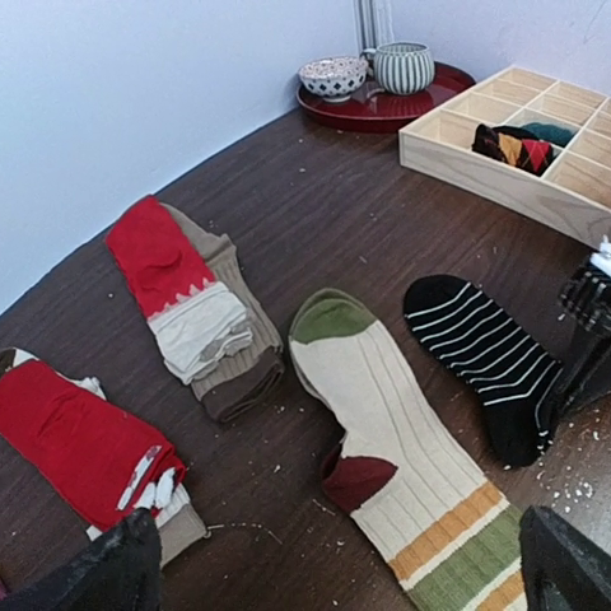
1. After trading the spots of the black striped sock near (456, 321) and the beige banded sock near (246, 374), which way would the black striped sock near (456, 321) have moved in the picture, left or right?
left
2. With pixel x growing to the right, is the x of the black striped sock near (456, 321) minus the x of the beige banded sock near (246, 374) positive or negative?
positive
